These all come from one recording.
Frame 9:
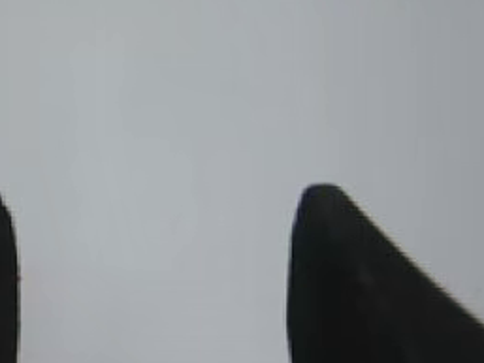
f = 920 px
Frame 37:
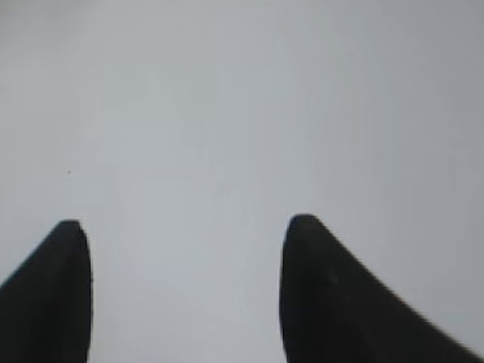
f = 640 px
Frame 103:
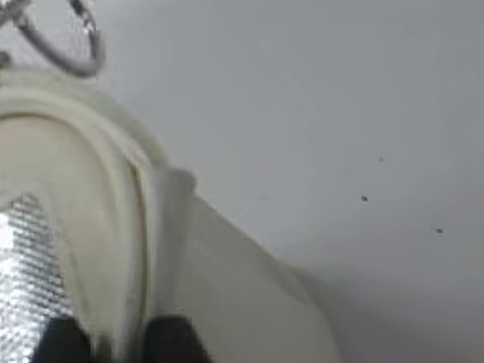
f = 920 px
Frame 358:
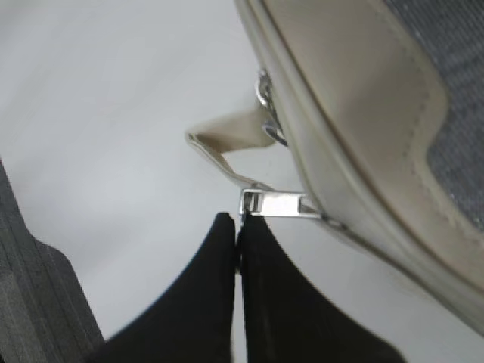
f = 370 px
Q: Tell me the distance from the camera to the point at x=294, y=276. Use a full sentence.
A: The point at x=294, y=276 appears at a camera distance of 8.2 centimeters.
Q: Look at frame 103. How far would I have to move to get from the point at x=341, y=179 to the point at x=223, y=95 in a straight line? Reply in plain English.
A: Straight-line distance, the point at x=341, y=179 to the point at x=223, y=95: 4.5 centimeters.
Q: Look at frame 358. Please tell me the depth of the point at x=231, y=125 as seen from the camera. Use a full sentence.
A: The distance between the lens and the point at x=231, y=125 is 24.1 centimeters.
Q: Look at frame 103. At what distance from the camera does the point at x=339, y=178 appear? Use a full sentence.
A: Relative to the camera, the point at x=339, y=178 sits at a depth of 24.8 centimeters.
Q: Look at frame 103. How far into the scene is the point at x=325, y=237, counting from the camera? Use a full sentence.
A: From where the picture was taken, the point at x=325, y=237 is about 24.3 centimeters away.
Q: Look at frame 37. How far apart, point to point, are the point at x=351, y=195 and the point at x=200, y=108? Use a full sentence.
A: Measured point to point, the point at x=351, y=195 and the point at x=200, y=108 are 11.7 centimeters apart.
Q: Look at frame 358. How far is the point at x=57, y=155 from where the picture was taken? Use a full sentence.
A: The distance from the camera to the point at x=57, y=155 is 28.8 centimeters.
